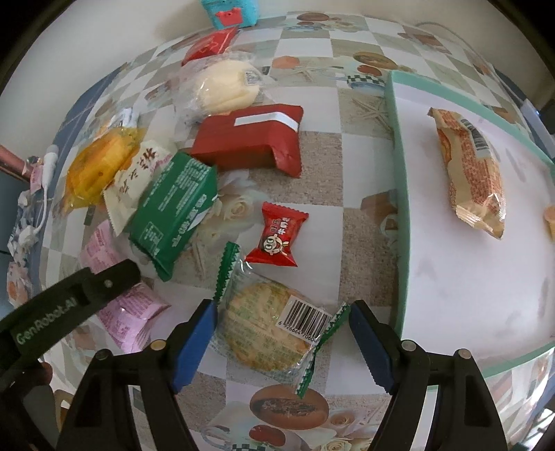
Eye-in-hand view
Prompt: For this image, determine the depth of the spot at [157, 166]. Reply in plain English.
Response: From the viewpoint of this photo, the spot at [157, 166] is 14.0cm away.

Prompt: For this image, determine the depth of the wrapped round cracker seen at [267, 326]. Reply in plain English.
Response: From the viewpoint of this photo, the wrapped round cracker seen at [267, 326] is 11.8cm away.

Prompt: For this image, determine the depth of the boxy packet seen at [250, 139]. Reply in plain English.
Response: From the viewpoint of this photo, the boxy packet seen at [250, 139] is 12.2cm away.

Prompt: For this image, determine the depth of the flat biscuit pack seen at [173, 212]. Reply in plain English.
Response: From the viewpoint of this photo, the flat biscuit pack seen at [173, 212] is 12.0cm away.

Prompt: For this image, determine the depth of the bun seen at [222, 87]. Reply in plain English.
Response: From the viewpoint of this photo, the bun seen at [222, 87] is 13.2cm away.

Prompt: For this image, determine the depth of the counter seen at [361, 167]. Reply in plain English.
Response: From the viewpoint of this photo, the counter seen at [361, 167] is 13.7cm away.

